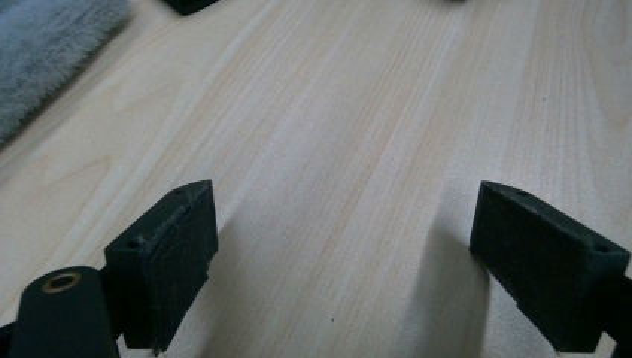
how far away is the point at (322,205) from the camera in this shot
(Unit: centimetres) 11.2 centimetres
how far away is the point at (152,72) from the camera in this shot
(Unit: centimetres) 13.9 centimetres
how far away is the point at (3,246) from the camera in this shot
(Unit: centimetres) 10.4 centimetres
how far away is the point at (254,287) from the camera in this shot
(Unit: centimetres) 10.0 centimetres
